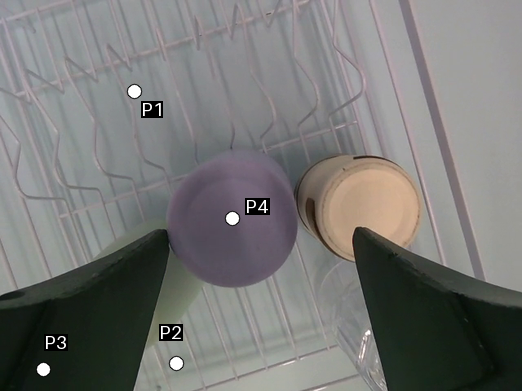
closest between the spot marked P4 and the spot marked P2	the spot marked P4
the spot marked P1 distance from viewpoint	0.291 metres
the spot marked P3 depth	0.070 metres
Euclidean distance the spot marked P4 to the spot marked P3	0.089 metres
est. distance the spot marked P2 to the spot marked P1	0.263 metres
